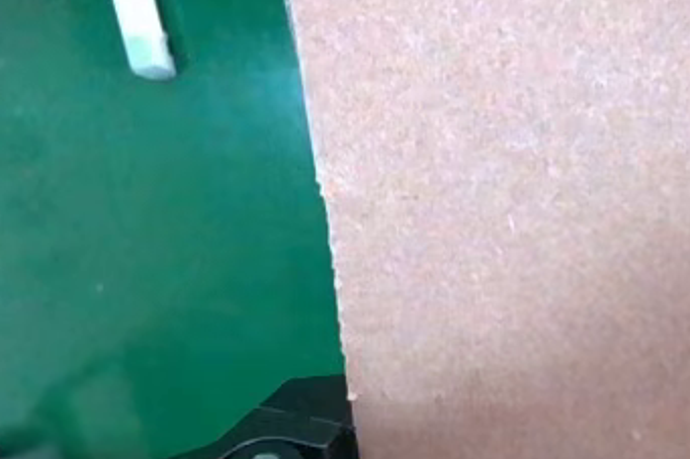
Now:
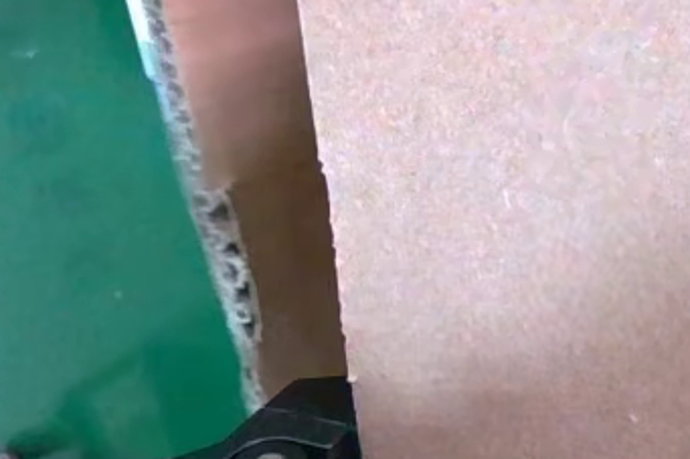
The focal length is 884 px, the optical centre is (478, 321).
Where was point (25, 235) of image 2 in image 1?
[5, 229]
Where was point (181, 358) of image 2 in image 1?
[160, 350]
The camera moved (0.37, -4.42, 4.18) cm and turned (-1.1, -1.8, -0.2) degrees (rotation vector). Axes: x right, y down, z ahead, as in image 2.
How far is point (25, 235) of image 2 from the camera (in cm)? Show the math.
Same point in image 1: (5, 229)
Lens distortion: small
With the camera's turn undone = (5, 229) rotated by (1.1, 1.8, 0.2) degrees = (40, 212)
Disparity in y = 212 - 235 = -23 px
Pixels from centre = 212 - 321 = -109 px
Depth = (focal length * move down - pixels from centre * move ahead) / disparity = (884 * (-4.42) - (-109) * 4.18) / (-23) = (-3907.28 - (-455.62)) / (-23) = -3451.66 / (-23) = 150.1 cm
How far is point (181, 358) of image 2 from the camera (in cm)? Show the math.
Same point in image 1: (160, 350)
Lens distortion: small
With the camera's turn undone = (160, 350) rotated by (1.1, 1.8, 0.2) degrees = (191, 332)
Disparity in y = 332 - 358 = -26 px
Pixels from centre = 332 - 321 = 11 px
Depth = (focal length * move down - pixels from centre * move ahead) / disparity = (884 * (-4.42) - 11 * 4.18) / (-26) = (-3907.28 - 45.98) / (-26) = -3953.26 / (-26) = 152.0 cm
